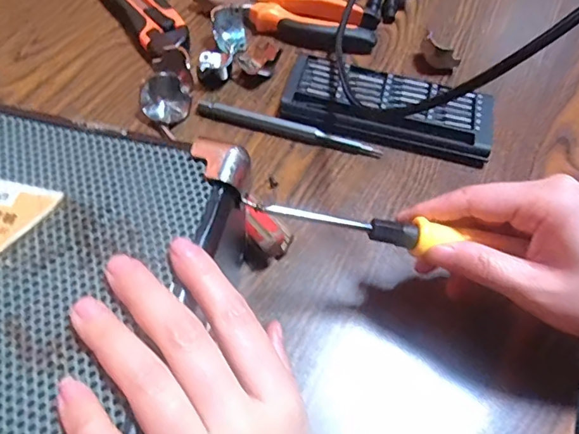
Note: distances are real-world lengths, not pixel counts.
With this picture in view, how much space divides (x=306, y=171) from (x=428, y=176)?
89 millimetres

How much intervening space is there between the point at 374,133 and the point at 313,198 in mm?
74

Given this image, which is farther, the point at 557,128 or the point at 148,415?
the point at 557,128

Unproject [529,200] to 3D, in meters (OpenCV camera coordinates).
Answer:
(0.109, -0.007, 0.225)

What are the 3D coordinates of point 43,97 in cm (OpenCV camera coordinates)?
(-18.5, -9.0, 37.0)

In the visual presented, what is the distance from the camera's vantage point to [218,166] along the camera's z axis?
22.2 centimetres

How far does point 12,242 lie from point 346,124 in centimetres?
24.0

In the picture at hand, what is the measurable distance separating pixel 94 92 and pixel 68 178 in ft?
0.605

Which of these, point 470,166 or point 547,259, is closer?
point 547,259

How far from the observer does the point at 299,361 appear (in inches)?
11.04

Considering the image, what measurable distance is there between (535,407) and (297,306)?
144mm

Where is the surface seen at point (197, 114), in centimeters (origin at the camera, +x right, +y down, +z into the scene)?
(-6.8, -7.6, 36.8)

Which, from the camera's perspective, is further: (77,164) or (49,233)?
(77,164)

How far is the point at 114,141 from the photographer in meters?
0.232

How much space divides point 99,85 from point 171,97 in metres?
0.064

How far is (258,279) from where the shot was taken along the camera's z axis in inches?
11.94

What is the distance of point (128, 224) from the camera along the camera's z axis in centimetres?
21.0

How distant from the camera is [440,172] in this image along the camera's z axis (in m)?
0.357

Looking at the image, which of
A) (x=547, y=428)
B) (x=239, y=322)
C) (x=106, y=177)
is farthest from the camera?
(x=547, y=428)

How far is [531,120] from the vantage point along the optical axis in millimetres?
394

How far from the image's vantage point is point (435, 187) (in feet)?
1.154

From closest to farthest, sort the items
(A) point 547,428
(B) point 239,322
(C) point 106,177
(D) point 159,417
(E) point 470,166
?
(D) point 159,417 → (B) point 239,322 → (C) point 106,177 → (A) point 547,428 → (E) point 470,166

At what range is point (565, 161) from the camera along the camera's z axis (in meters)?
0.370
